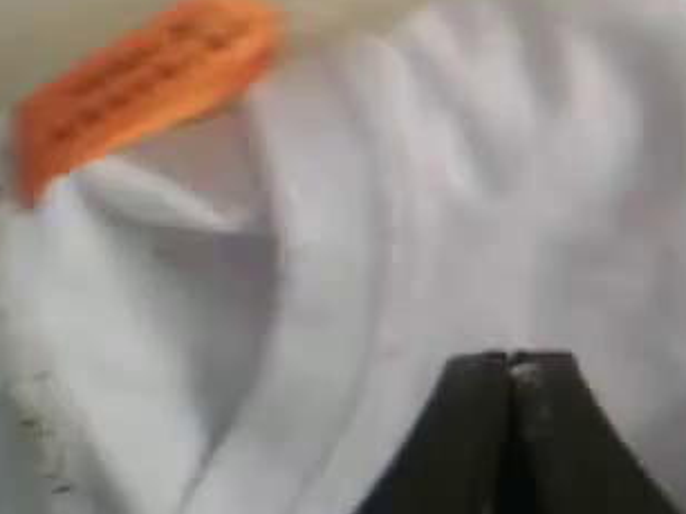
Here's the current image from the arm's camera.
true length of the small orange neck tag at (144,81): 4.8 cm
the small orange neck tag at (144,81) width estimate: 1.7 cm
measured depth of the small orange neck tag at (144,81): 18.1 cm
